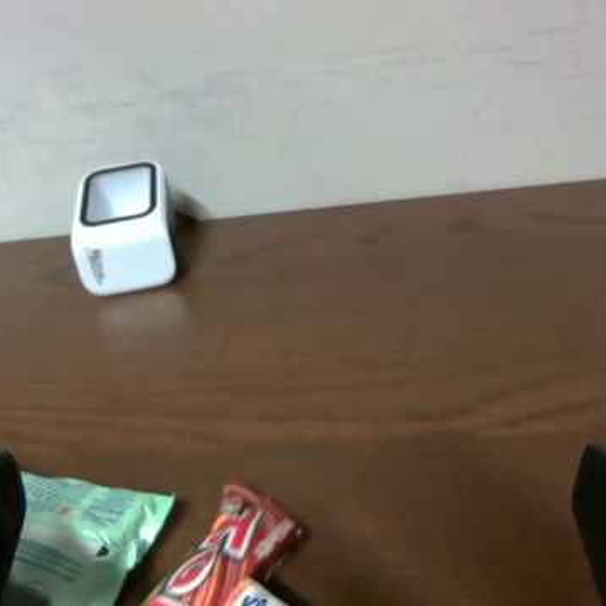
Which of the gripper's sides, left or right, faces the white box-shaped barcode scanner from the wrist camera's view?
Left

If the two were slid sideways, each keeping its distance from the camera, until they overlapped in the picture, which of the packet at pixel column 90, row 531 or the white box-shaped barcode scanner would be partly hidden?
The white box-shaped barcode scanner

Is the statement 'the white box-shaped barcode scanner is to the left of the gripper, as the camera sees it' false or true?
True

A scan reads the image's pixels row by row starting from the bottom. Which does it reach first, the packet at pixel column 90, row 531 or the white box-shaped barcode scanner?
The packet

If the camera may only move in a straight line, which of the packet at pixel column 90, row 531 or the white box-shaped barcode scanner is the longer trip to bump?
The white box-shaped barcode scanner

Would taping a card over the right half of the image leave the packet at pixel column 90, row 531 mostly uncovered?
Yes

